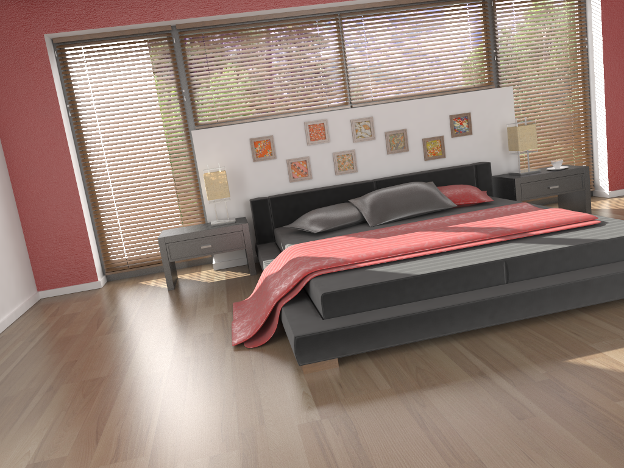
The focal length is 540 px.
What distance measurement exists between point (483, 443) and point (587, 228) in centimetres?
176

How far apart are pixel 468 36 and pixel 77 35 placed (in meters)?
3.46

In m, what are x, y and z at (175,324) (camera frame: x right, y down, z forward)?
(-0.85, 0.56, 3.36)

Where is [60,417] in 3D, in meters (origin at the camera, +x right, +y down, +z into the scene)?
(-1.08, 0.79, 2.32)

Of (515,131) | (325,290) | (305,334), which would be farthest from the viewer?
(515,131)

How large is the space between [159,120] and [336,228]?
1.91 meters

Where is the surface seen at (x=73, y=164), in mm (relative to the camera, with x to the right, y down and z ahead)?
(-1981, -574, 4487)

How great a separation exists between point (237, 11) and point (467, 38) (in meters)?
2.17

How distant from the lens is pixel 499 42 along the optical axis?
5175 mm

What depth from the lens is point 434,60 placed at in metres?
5.03

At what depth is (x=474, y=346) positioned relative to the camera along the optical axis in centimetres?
243

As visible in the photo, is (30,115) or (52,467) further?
(30,115)

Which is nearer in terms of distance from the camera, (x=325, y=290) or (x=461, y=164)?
(x=325, y=290)

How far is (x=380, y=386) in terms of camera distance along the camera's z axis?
2.19m

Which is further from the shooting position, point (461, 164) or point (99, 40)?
point (461, 164)

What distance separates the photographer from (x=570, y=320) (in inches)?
101

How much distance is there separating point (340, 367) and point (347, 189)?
2396mm

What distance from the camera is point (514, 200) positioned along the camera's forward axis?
4646mm

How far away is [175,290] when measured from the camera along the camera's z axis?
420cm

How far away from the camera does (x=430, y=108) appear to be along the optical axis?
4811mm

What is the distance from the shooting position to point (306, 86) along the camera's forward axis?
4.85 metres

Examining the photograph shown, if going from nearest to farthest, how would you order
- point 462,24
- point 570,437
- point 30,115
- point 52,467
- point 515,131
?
1. point 570,437
2. point 52,467
3. point 30,115
4. point 515,131
5. point 462,24

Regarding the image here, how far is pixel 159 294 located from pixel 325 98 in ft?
7.42
